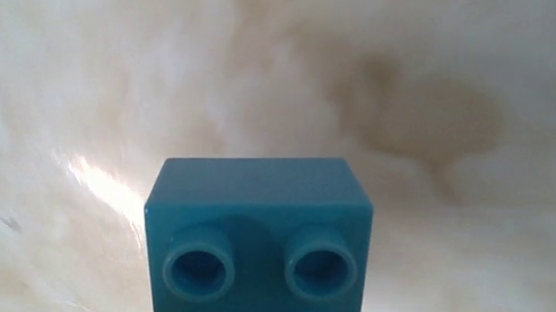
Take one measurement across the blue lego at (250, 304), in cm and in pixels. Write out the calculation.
True span ≈ 2.9 cm
Opposite edges: (154, 304), (361, 304)
Span in pixels = 361 - 154 = 207 px
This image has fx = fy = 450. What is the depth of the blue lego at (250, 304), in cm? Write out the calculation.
Distance = focal length · true span / span in pixels = 450 · 2.9 / 207 = 6.3 cm
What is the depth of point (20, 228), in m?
0.144
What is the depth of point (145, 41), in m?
0.120
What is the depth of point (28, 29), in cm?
12.5
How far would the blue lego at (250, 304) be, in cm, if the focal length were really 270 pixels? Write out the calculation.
Distance = focal length · true span / span in pixels = 270 · 2.9 / 207 = 3.8 cm
